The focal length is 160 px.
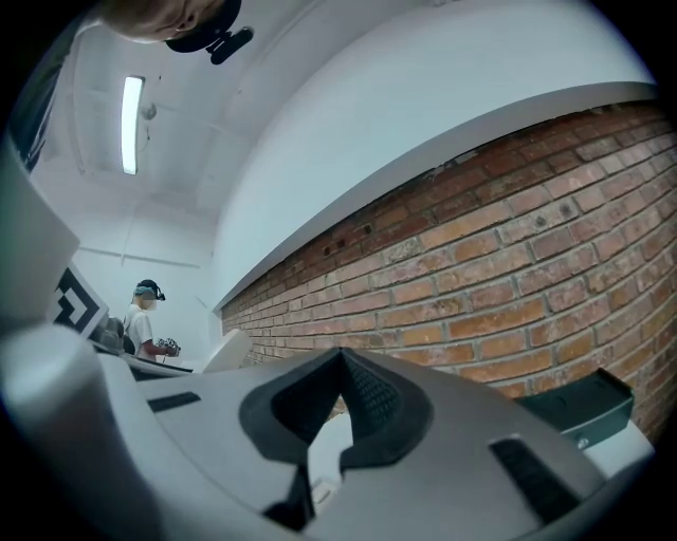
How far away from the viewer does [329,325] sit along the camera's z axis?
58.6 centimetres

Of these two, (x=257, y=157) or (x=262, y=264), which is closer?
(x=262, y=264)

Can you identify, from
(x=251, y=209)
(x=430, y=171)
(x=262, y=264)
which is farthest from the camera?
(x=251, y=209)

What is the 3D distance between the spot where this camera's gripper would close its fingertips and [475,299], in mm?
375

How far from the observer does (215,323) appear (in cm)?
198.1

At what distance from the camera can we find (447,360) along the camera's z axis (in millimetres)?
316

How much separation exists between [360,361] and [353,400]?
30mm

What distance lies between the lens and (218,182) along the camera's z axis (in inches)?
76.76

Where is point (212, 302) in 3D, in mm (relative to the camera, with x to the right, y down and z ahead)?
(-1848, 479, 1925)

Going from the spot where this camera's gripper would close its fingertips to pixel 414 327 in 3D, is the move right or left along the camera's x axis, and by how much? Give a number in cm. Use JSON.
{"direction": "right", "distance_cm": 20.4}

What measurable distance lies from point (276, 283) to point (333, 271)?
1.522ft

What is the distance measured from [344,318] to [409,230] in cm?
35.8

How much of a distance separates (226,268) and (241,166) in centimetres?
158.6

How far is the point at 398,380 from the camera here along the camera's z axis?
0.213ft

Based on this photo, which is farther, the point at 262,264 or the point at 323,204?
the point at 262,264

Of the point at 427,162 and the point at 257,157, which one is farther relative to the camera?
the point at 257,157

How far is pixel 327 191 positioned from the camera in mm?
468

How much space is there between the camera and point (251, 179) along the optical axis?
123.6 centimetres

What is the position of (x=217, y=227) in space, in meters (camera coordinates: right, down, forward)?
(-2.259, -0.775, 2.475)

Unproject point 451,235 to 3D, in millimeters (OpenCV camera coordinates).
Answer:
(284, -88, 356)

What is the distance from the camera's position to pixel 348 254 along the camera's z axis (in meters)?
0.57

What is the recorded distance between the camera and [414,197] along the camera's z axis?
430 mm

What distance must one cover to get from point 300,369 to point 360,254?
48.0 centimetres

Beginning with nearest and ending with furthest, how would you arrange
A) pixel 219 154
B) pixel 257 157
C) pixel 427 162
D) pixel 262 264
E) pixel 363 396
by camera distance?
pixel 363 396 → pixel 427 162 → pixel 262 264 → pixel 257 157 → pixel 219 154

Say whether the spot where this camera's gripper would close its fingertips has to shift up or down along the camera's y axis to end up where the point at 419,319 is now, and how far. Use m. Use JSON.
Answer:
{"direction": "down", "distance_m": 0.078}

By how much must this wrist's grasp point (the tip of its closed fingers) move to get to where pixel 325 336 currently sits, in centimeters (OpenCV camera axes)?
(-5.0, 20.8, 48.7)

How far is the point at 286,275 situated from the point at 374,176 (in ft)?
2.16
